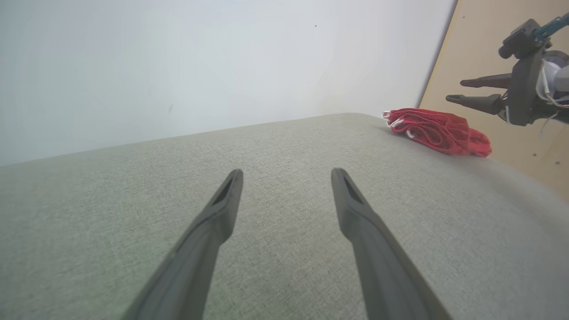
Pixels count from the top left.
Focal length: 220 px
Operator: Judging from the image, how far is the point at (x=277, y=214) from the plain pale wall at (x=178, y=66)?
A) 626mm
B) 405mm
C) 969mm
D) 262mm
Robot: B
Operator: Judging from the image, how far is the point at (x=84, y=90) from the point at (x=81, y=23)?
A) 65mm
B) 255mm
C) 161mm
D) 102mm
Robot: D
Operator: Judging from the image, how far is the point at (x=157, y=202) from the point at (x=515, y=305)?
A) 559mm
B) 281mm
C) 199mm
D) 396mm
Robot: B
